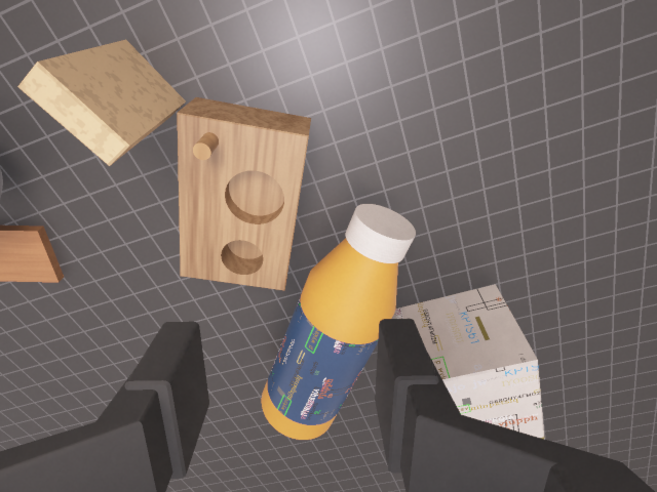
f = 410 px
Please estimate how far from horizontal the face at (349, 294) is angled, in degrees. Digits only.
29

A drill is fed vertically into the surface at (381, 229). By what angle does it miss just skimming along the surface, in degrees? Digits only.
1

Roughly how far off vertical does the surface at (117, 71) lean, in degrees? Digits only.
0

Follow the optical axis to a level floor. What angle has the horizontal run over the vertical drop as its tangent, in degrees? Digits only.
32

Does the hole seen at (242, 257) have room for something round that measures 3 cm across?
nope

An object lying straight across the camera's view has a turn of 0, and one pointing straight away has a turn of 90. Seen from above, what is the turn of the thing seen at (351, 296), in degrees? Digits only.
71

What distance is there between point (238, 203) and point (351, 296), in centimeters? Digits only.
7

